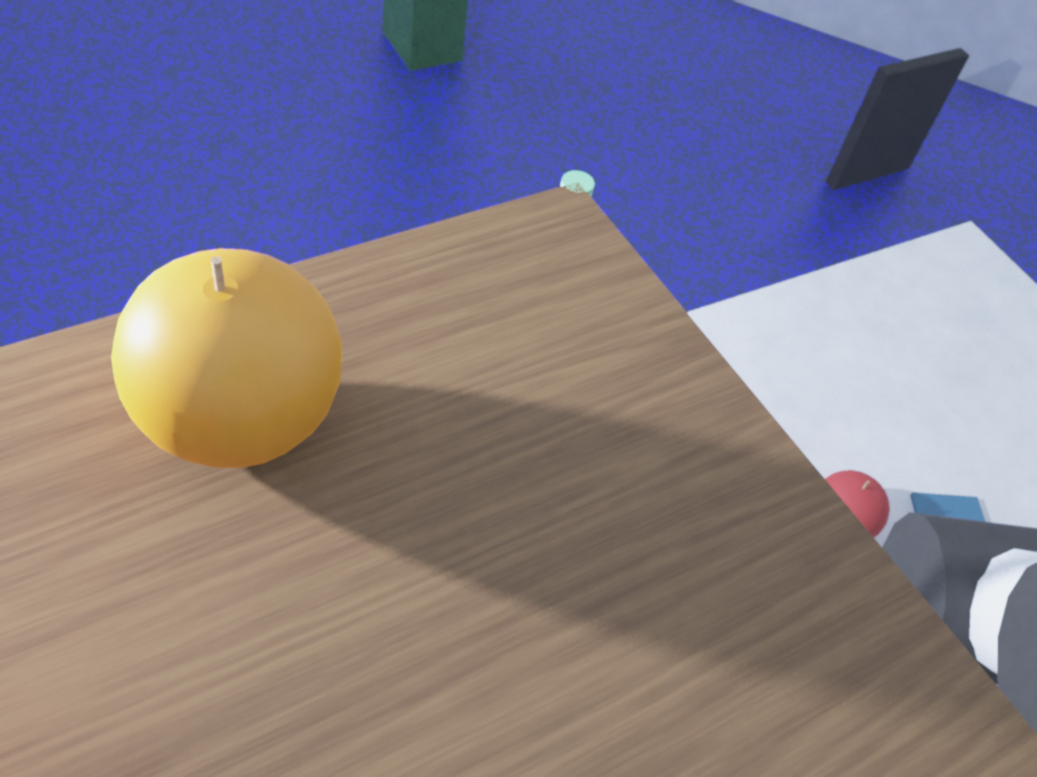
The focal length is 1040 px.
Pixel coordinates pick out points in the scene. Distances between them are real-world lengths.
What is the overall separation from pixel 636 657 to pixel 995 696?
0.10 meters

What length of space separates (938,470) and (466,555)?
2.618ft

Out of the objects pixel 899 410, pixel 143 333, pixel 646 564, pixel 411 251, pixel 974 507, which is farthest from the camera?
pixel 899 410

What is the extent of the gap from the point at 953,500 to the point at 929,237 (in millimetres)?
368

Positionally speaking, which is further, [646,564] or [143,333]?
[646,564]

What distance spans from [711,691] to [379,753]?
0.09 metres

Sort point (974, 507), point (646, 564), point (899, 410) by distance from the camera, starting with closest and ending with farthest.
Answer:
point (646, 564)
point (974, 507)
point (899, 410)

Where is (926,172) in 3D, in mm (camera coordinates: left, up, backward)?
(-1084, 575, -2750)

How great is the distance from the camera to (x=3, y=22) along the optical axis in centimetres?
265.4

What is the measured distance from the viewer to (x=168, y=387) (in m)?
0.26

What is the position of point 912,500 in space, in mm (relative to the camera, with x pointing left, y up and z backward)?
(-360, -102, -944)

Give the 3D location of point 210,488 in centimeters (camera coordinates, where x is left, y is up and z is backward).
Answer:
(8.7, -2.8, -29.2)

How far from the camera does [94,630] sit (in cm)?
26.2

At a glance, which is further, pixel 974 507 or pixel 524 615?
pixel 974 507

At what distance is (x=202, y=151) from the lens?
2.45 metres

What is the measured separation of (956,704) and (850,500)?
0.61 meters

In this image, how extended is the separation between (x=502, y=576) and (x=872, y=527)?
0.66 m

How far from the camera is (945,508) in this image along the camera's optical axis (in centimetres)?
94.0

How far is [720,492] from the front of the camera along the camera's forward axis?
313mm

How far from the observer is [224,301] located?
26.1 centimetres

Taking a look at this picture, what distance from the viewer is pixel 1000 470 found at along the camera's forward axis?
3.226 ft

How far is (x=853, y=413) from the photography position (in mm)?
1004

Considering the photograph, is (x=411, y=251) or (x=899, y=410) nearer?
(x=411, y=251)
